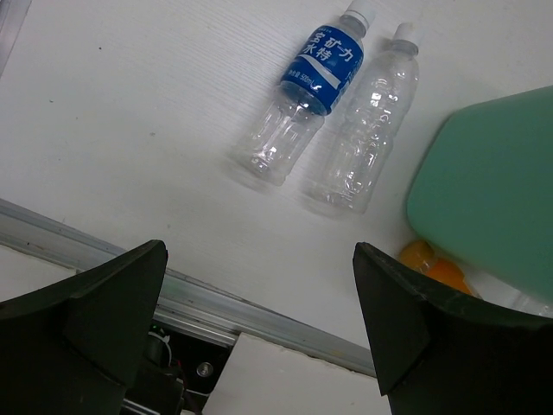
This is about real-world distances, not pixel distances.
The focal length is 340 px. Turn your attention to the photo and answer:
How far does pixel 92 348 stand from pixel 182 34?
0.352m

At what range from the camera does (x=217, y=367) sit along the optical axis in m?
0.431

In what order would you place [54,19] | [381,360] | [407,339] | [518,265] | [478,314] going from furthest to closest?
1. [54,19]
2. [518,265]
3. [381,360]
4. [407,339]
5. [478,314]

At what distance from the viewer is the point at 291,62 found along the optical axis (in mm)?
344

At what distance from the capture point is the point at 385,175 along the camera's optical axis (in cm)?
42.3

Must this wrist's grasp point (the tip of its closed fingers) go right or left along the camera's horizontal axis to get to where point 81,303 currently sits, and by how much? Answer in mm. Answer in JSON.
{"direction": "left", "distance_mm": 42}

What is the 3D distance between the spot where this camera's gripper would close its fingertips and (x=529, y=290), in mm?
239

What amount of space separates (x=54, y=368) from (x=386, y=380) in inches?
3.69

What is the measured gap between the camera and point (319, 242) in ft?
1.401

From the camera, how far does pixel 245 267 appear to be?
418 millimetres

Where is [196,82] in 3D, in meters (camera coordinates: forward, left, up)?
(0.369, 0.080, 0.140)

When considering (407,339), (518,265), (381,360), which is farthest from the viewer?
(518,265)

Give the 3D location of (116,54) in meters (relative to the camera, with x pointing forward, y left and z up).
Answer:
(0.351, 0.161, 0.163)

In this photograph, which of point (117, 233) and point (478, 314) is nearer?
point (478, 314)

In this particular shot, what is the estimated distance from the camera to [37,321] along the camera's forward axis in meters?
0.069

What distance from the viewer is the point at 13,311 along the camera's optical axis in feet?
0.235

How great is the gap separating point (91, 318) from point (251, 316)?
361mm

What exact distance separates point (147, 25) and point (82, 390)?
14.40 inches

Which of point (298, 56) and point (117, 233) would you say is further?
point (117, 233)

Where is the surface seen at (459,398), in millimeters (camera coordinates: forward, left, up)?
(70, -39, -39)

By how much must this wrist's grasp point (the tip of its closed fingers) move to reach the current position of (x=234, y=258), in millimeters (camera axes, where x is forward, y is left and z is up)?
(264, 38, -41)

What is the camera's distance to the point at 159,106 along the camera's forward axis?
36.8 cm

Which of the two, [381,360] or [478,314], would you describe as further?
[381,360]

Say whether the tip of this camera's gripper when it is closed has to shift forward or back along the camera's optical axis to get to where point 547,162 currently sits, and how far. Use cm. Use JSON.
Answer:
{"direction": "forward", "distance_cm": 10.2}

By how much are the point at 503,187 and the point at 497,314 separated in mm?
264

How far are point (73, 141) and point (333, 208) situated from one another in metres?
0.304

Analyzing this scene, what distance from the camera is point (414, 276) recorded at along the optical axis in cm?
10.2
